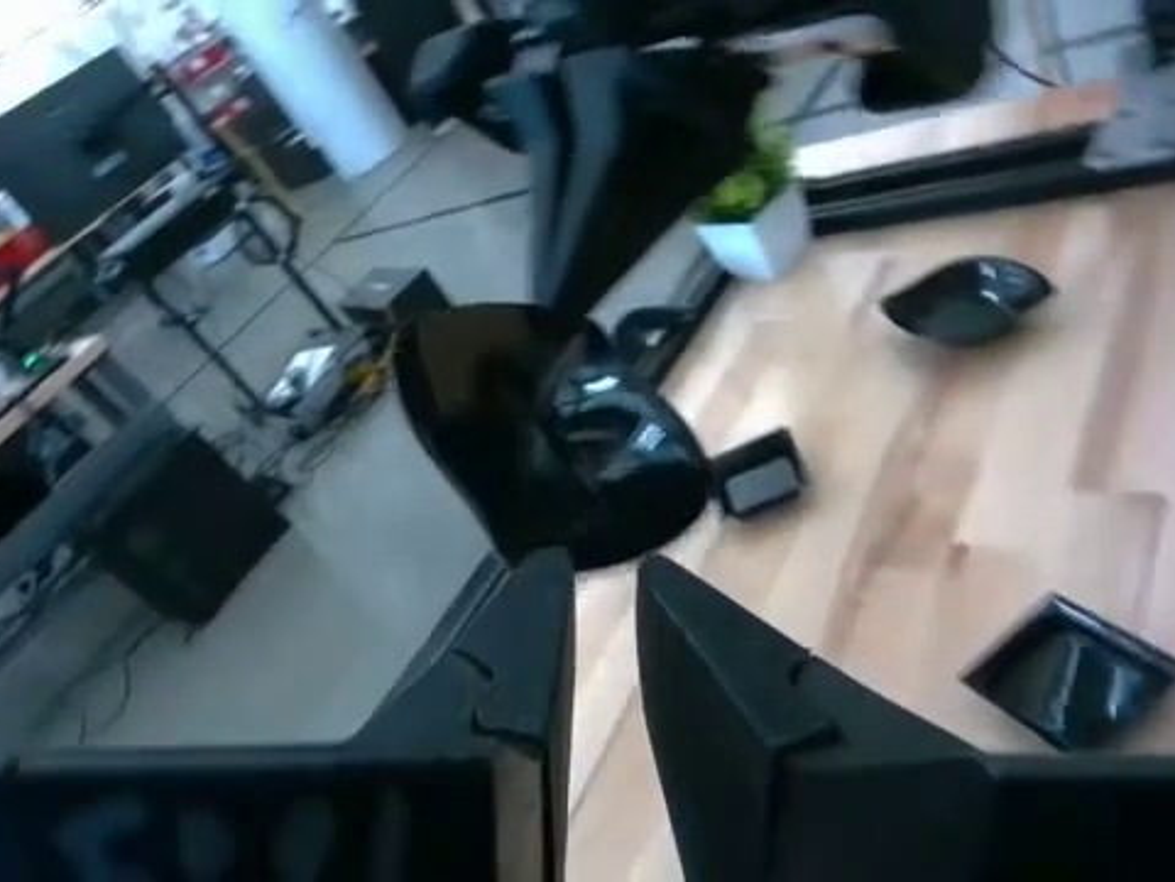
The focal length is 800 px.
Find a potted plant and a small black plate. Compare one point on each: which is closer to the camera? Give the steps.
Potted plant: pixel (750, 216), depth: about 66.0 cm
Small black plate: pixel (1075, 677), depth: about 34.3 cm
Depths: 34.3 < 66.0
Closer: small black plate
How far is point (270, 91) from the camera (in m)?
5.125
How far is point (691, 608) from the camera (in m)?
0.086
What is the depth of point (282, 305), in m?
4.118
